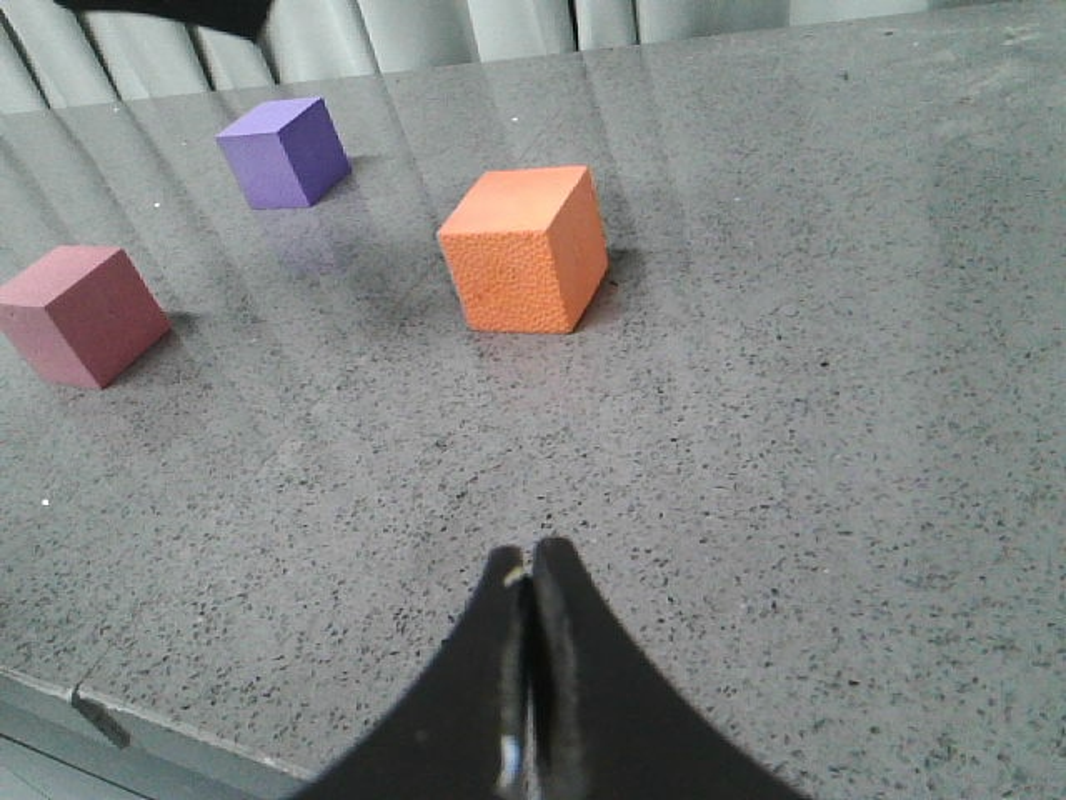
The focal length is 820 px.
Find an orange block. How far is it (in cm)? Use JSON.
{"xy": [523, 245], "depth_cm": 37.9}
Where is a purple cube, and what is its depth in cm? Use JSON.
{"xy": [283, 149], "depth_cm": 57.3}
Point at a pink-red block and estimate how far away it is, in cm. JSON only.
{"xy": [79, 312], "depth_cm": 45.0}
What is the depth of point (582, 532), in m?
0.31
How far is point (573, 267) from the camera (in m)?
0.40
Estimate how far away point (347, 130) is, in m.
0.70
